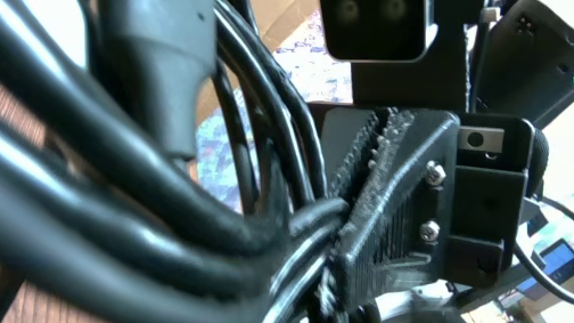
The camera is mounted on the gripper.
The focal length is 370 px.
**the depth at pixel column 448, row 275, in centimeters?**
14.7 cm.

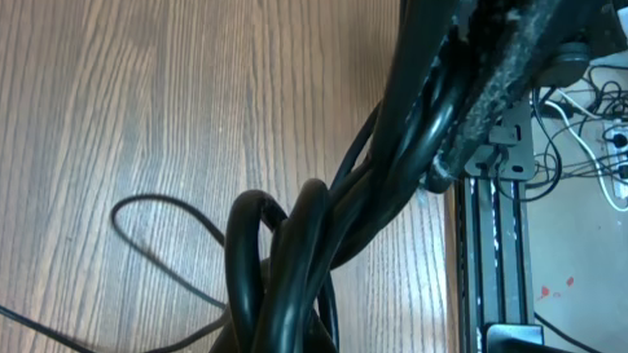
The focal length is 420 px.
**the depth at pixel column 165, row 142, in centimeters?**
37.9 cm.

